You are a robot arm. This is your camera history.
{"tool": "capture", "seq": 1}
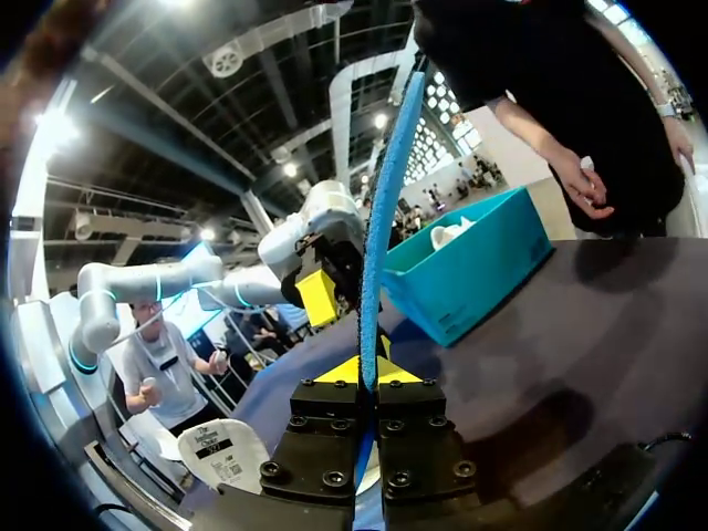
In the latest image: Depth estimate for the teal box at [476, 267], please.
Approximately 0.33 meters.
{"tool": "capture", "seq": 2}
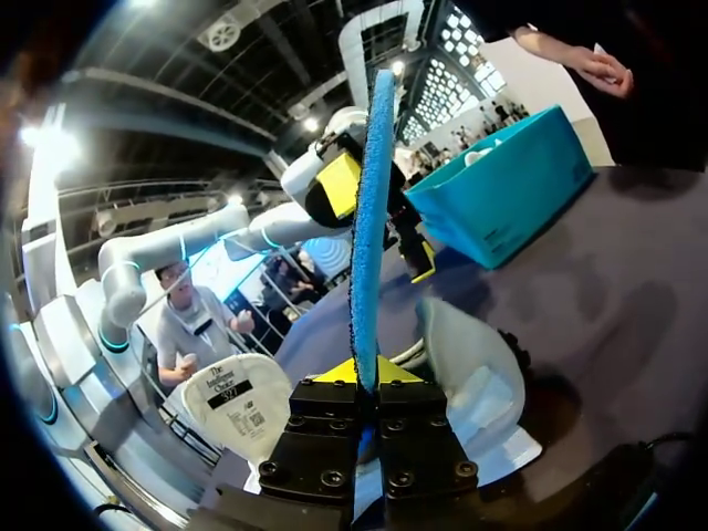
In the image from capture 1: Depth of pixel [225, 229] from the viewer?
Depth: 6.32 meters.
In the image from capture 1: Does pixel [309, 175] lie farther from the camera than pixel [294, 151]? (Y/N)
Y.
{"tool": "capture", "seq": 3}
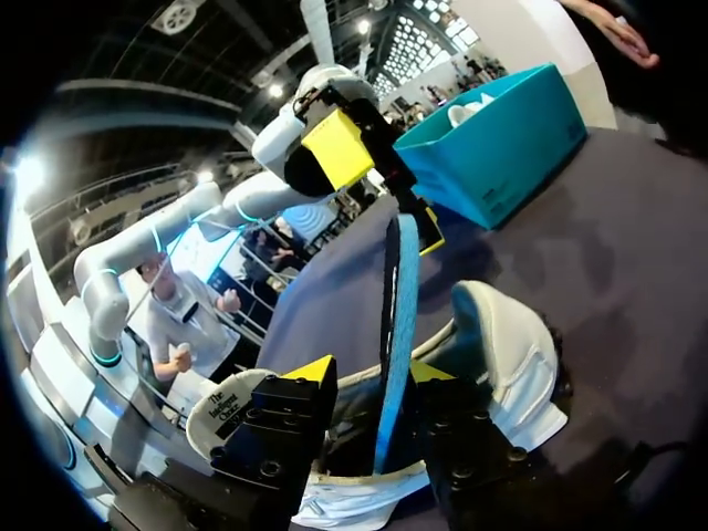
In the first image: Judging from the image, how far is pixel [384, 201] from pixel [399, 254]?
My estimate is 0.61 meters.
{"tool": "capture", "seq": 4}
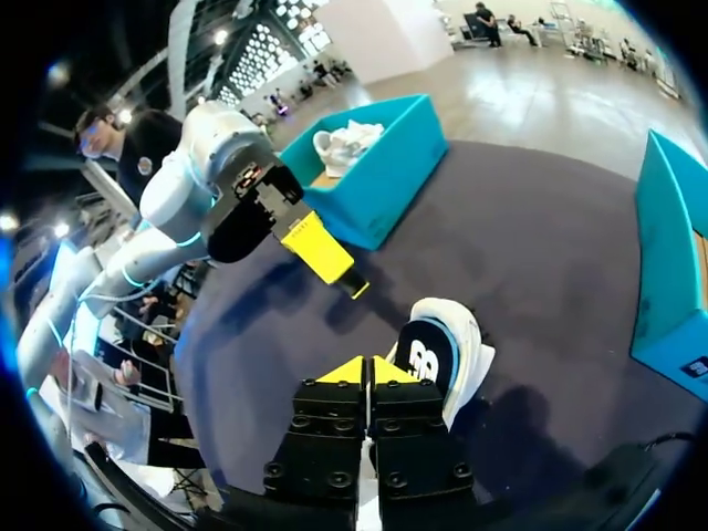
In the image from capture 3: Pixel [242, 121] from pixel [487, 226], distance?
Close to 7.57 meters.
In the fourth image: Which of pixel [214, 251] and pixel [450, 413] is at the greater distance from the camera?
Farther: pixel [214, 251]
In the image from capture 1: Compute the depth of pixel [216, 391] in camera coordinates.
Somewhere near 2.12 meters.
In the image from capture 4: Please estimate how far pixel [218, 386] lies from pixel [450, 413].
About 0.52 meters, straight-line.
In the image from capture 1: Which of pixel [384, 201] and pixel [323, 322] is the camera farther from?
I think pixel [323, 322].
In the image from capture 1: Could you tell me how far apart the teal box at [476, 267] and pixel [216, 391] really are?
Best guess: 3.08 meters.
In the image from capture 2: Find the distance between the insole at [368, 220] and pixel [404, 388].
It comes to 0.06 meters.
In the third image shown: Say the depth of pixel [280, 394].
0.08 meters or so.
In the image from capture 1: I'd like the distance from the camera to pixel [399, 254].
Its depth is about 0.68 meters.
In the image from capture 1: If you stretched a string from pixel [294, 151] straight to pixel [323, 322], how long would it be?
Roughly 7.27 meters in a straight line.
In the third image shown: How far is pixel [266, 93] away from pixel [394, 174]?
About 7.42 meters.
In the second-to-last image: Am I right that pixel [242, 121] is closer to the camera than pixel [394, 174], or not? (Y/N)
N.
